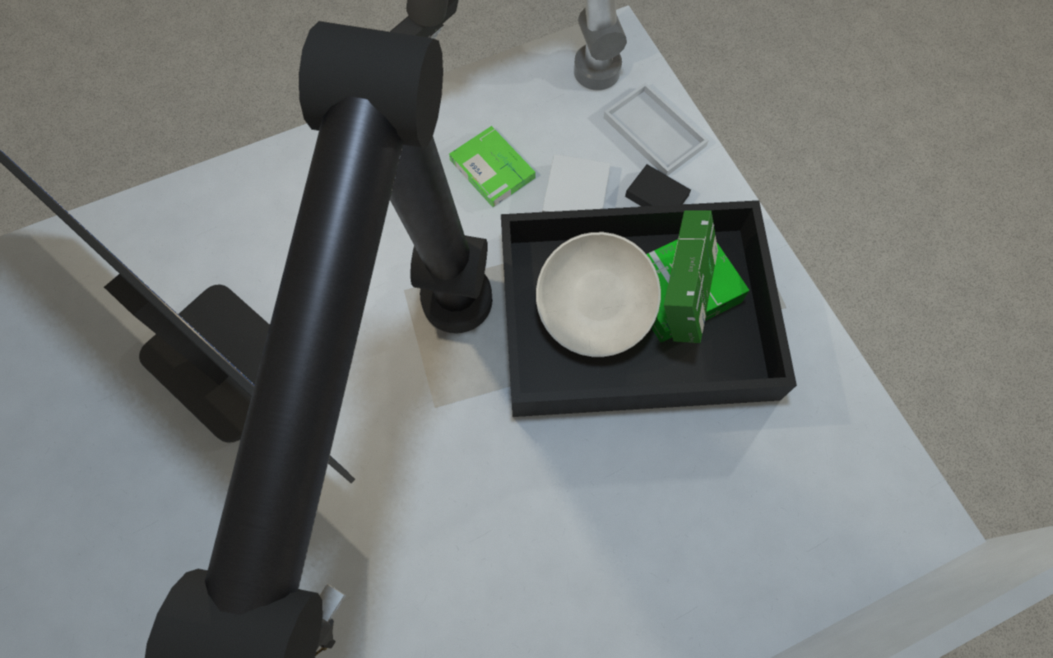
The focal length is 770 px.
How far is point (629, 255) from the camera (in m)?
1.13
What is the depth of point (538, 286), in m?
1.13
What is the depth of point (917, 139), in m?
2.29
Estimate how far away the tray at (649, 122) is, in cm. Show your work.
Actual size: about 16.1 cm
Endpoints: (623, 98), (688, 159)
Apparent size = sqrt((688 - 623)^2 + (159 - 98)^2) = 89 px
Distance = focal length * actual size / apparent size = 770 * 16.1 / 89 = 139.3 cm
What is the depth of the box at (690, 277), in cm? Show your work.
Actual size: about 18.9 cm
Endpoints: (678, 340), (703, 210)
Apparent size = sqrt((703 - 678)^2 + (340 - 210)^2) = 132 px
Distance = focal length * actual size / apparent size = 770 * 18.9 / 132 = 110.2 cm
